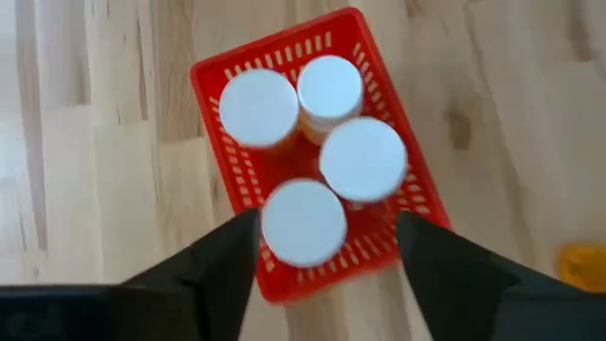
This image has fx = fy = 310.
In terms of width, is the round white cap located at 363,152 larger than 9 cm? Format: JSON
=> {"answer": false}
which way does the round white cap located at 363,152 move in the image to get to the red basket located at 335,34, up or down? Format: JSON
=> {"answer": "up"}
